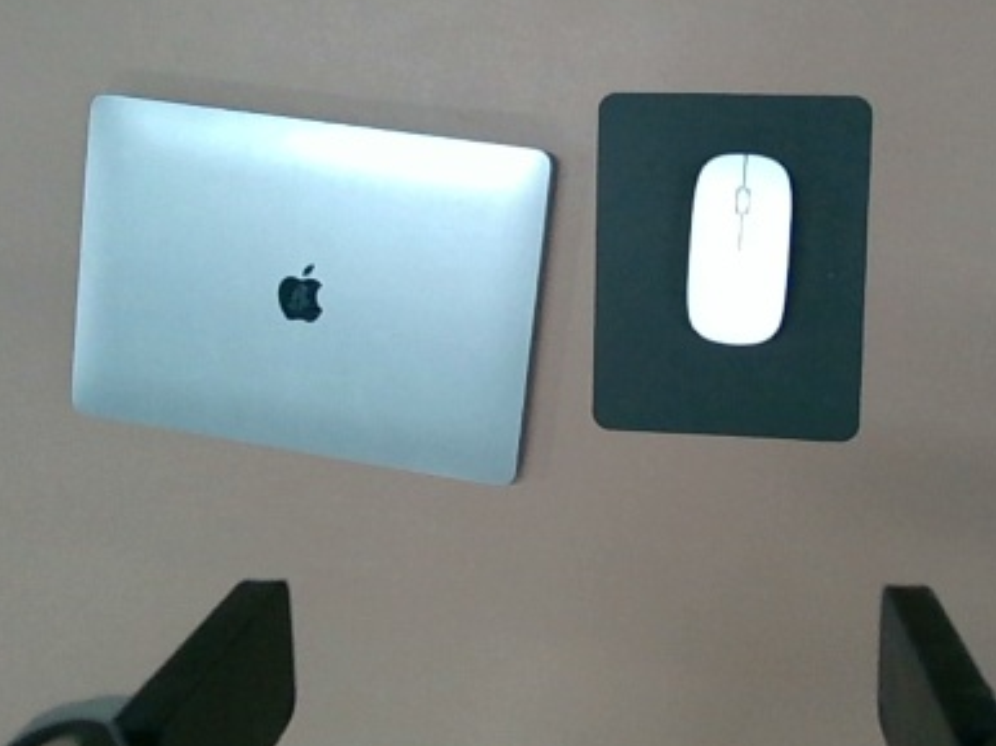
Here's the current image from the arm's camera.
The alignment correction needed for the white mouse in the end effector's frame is 64 mm right and 58 mm up.
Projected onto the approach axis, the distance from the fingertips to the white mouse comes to 437 mm.
